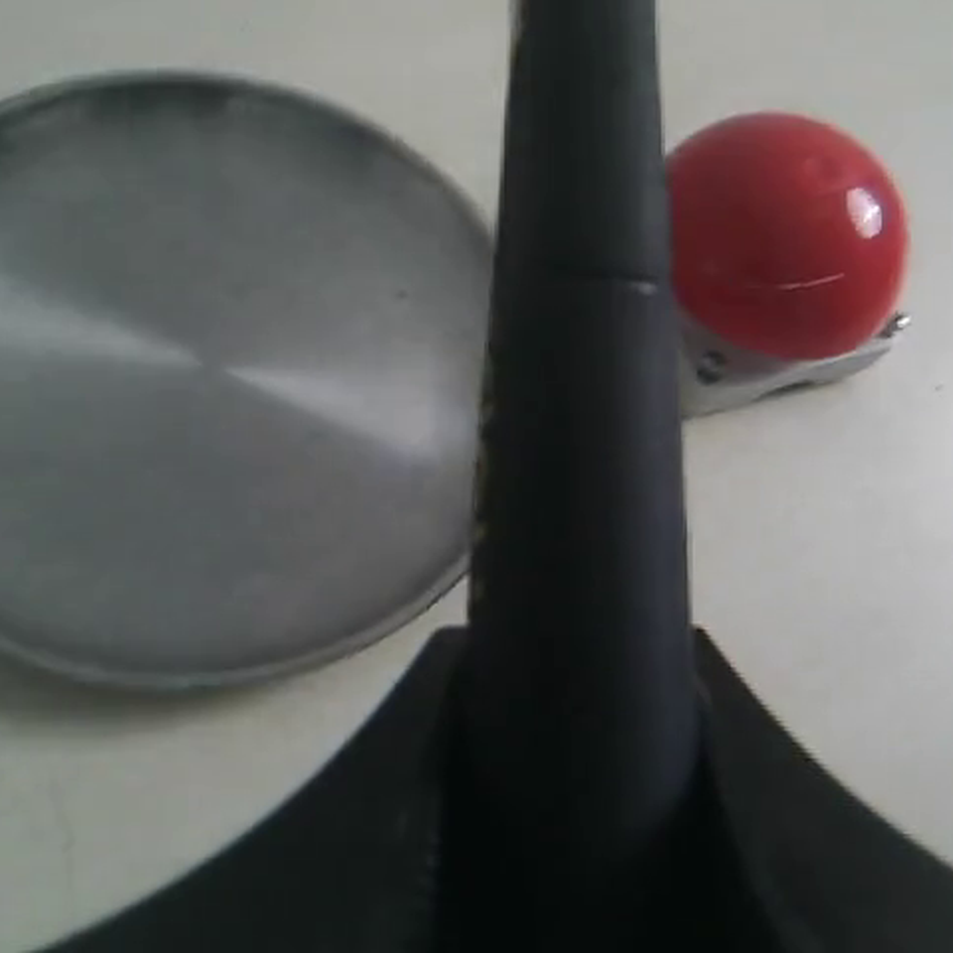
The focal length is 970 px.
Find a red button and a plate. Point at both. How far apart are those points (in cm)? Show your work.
Red button: pixel (783, 227), depth ≈ 29.9 cm
Plate: pixel (173, 380), depth ≈ 30.2 cm
Offset in the image plane ≈ 19.3 cm
Depth offset = 30.2 − 29.9 = 0.3 cm
Straight-line distance = √(offset in the image plane² + depth offset²) = √(19.3² + 0.3²) = 19.3 cm
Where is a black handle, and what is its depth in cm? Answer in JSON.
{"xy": [582, 398], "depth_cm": 9.7}
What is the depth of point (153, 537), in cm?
28.3
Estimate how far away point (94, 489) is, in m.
0.284
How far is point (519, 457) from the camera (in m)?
0.096
